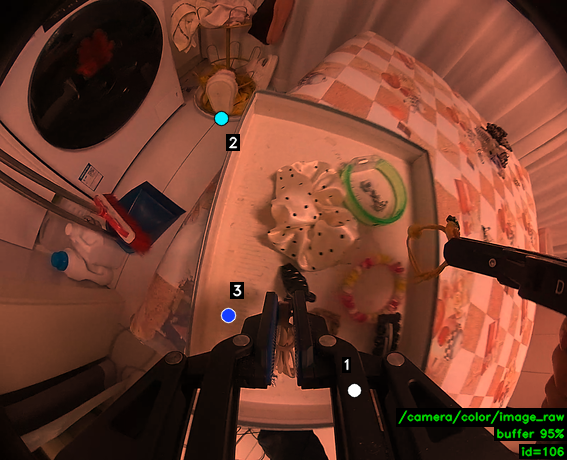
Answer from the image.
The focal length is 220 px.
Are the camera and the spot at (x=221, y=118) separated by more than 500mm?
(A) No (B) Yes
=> B
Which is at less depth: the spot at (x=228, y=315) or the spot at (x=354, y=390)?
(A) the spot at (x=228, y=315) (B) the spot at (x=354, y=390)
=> B
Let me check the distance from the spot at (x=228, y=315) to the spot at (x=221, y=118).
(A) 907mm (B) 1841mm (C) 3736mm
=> A
